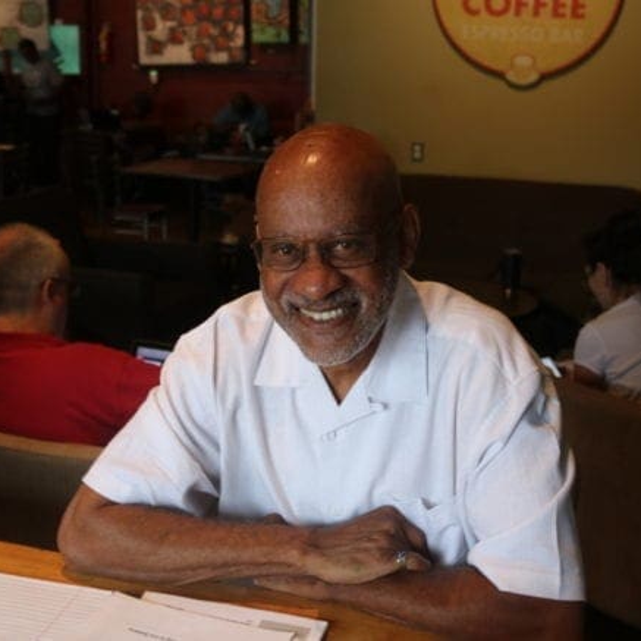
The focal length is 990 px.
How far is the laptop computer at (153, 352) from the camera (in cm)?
247.1
